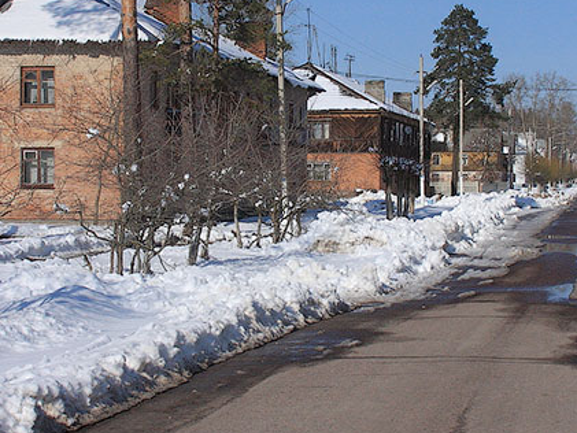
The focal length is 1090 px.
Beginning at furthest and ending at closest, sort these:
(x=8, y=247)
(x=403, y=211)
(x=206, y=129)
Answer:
(x=403, y=211), (x=8, y=247), (x=206, y=129)

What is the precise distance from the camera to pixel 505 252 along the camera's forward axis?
28230 mm

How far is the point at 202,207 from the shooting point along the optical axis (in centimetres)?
1946

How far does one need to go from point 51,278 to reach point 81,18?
2468 centimetres

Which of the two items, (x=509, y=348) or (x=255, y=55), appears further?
(x=255, y=55)

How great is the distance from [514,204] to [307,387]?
2204 inches

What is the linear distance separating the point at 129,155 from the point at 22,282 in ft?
9.54

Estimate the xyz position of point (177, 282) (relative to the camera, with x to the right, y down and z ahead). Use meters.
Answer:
(-1.64, 0.98, 16.23)

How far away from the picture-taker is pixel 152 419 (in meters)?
8.66

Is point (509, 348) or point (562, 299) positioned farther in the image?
point (562, 299)

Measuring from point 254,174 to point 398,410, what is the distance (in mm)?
14795

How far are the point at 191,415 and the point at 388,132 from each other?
63928 millimetres

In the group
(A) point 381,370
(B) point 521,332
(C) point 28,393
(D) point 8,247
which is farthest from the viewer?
(D) point 8,247

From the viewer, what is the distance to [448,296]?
1783 cm

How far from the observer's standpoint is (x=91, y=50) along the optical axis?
36.5 m

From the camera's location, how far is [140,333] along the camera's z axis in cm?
1139

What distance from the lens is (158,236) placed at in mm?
27298

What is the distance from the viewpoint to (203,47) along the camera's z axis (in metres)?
33.4

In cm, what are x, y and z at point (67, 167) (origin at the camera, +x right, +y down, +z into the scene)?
(-744, -166, 3691)

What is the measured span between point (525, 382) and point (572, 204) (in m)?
68.9

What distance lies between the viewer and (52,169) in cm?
3775

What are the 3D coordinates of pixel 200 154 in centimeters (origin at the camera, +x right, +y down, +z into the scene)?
(-156, -112, 1939)

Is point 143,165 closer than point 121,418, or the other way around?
point 121,418
